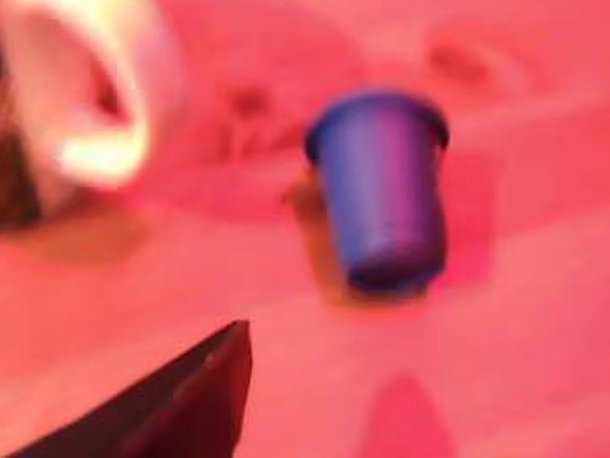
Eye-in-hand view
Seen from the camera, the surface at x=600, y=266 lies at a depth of 193 millimeters.
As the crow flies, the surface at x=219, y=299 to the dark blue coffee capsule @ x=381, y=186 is 46 millimeters.
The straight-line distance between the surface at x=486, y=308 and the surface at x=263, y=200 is 63 millimeters.
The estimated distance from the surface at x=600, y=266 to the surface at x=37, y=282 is 133 millimeters.
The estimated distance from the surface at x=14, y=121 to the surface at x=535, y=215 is 126 millimeters.
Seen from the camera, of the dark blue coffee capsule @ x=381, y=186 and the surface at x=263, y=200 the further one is the surface at x=263, y=200.
